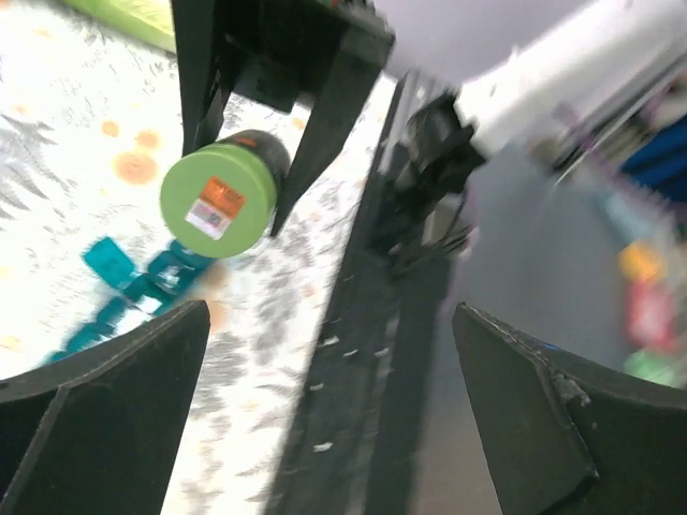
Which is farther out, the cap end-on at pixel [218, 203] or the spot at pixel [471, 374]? cap end-on at pixel [218, 203]
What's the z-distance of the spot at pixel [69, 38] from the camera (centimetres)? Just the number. 47.1
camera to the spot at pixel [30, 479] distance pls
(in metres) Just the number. 0.064
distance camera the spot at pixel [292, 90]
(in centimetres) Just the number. 23.9
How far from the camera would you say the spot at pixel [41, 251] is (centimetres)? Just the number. 35.6
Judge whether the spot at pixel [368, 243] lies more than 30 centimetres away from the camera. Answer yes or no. yes
